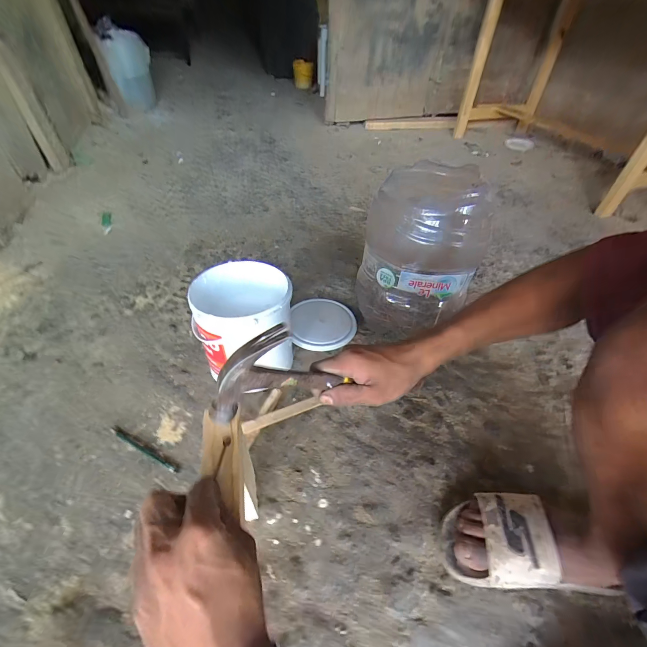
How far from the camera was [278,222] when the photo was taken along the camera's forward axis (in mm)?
1135

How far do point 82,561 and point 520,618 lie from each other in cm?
57.2

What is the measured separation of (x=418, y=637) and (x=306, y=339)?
499 millimetres

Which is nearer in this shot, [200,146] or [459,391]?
[459,391]

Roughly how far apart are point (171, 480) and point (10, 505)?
222mm

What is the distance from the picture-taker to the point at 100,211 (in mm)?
1080

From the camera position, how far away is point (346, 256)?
40.08 inches

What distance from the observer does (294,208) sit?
1246mm

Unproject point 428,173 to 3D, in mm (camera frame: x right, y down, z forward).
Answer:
(222, -318, 660)

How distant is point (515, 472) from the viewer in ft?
1.727

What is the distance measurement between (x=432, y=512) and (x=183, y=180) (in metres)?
1.411

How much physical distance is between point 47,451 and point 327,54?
2487 millimetres

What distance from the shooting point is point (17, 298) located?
75.5cm

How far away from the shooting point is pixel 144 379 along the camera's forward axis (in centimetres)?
61.5

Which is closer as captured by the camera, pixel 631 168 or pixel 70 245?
pixel 70 245

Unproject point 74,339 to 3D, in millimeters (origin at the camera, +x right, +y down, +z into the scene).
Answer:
(-550, 36, 686)

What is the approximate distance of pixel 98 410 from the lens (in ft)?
1.864

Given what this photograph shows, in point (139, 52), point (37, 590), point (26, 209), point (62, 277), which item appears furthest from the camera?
point (139, 52)

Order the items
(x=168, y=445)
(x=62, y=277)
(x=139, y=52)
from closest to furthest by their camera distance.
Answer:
(x=168, y=445), (x=62, y=277), (x=139, y=52)

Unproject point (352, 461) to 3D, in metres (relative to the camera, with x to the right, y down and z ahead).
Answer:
(0.049, 0.235, 0.527)

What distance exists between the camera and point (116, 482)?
1.585 ft

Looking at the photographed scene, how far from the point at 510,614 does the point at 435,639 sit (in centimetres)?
10.4

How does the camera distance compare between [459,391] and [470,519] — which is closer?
[470,519]
